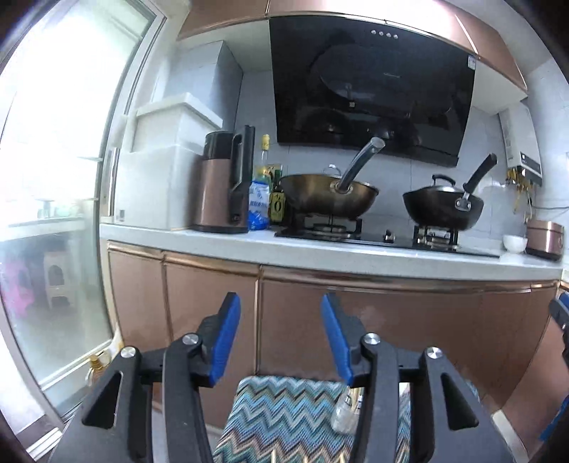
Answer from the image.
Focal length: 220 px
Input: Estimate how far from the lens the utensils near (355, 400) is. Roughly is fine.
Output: Approx. 29 centimeters
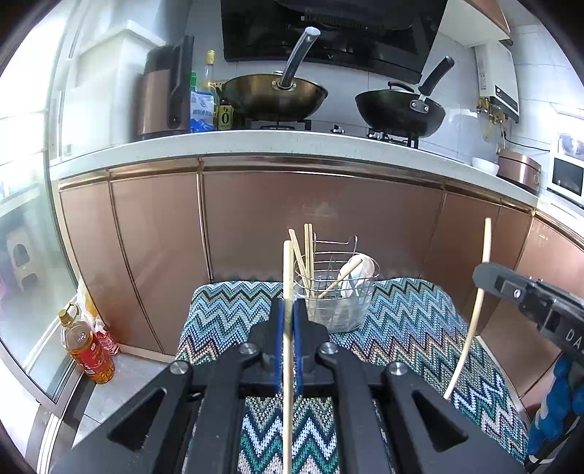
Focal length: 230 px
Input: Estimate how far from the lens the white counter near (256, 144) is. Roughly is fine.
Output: Approx. 39 centimeters
